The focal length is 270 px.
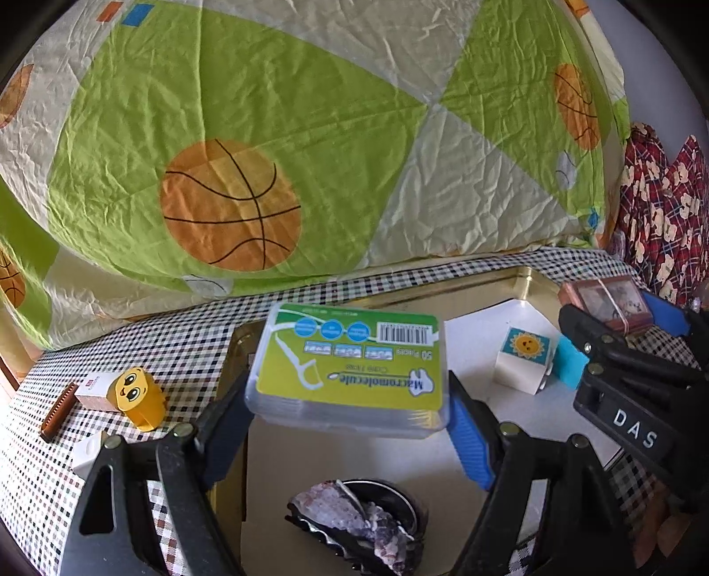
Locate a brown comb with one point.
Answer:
(58, 412)

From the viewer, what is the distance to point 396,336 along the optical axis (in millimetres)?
108

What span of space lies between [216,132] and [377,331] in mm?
256

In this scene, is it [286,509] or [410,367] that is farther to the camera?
[286,509]

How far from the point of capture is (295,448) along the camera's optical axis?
0.532 ft

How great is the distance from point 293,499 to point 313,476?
0.126 ft

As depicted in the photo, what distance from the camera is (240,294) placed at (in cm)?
35.2

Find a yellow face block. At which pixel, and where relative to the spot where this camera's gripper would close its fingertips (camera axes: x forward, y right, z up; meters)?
[138, 399], offset (0.040, -0.177, -0.047)

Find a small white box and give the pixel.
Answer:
(91,390)

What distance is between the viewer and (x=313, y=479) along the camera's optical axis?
0.142 meters

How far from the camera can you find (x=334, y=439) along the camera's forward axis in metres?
0.166

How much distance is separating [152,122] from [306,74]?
17.2 cm

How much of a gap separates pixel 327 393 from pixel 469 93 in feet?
1.148

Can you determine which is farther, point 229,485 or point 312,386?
point 229,485

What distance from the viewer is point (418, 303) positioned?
0.234 meters

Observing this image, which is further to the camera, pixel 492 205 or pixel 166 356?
pixel 492 205

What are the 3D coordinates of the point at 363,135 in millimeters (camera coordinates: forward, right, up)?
(244, 18, 175)

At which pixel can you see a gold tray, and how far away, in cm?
(527, 282), 23.4 cm

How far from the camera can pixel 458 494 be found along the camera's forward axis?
4.69 inches

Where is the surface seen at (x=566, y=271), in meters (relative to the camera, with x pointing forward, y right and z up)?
(0.290, 0.313, 0.045)

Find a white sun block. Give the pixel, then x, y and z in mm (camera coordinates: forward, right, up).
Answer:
(525,359), at (153, 122, -38)

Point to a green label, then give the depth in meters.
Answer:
[350, 366], 0.100 meters

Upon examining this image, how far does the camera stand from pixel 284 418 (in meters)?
0.092
